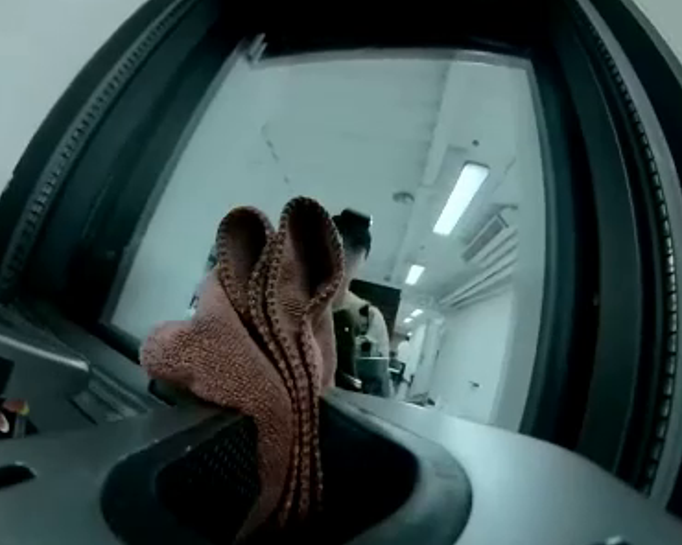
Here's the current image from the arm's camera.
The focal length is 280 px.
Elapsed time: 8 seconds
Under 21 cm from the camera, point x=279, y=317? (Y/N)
Y
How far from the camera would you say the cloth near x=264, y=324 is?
9.1 cm
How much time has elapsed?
8 seconds have elapsed.
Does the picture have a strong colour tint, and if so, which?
Yes, the picture has a cool, bluish-green tint.
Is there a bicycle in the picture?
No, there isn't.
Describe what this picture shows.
A folded piece of fabric stands up in a dark gripper opening, with a room, ceiling lights and a person visible behind it.
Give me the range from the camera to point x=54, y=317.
24.3 cm
